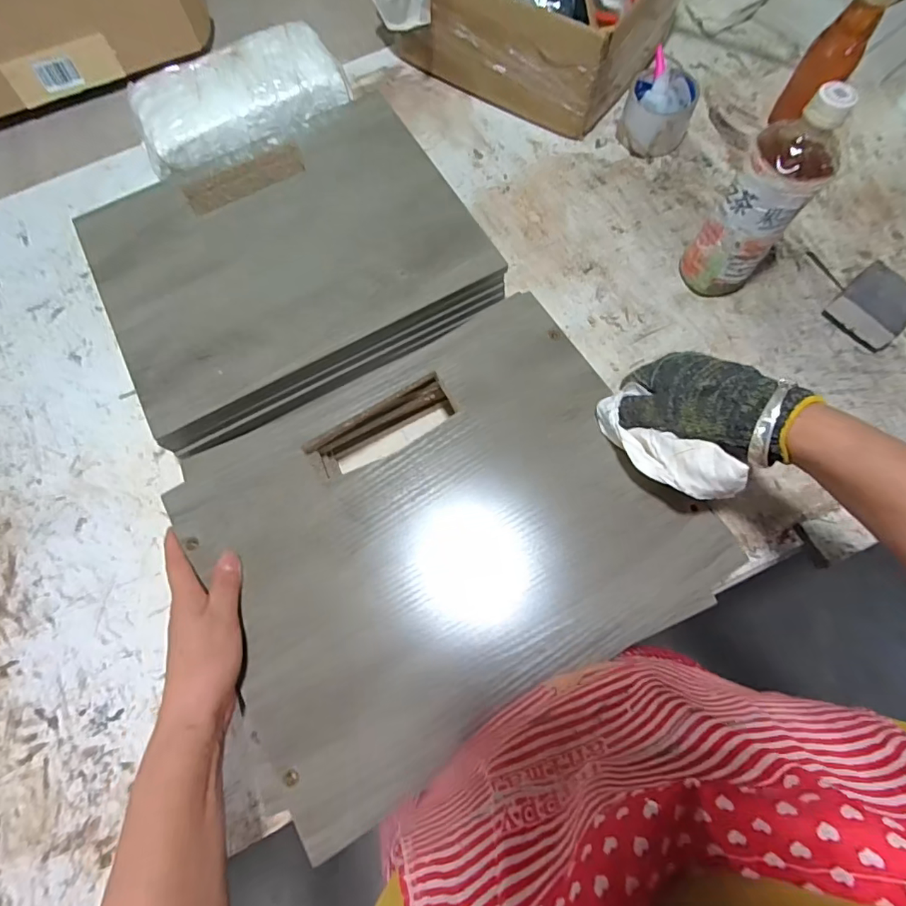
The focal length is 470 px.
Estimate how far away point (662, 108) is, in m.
0.573
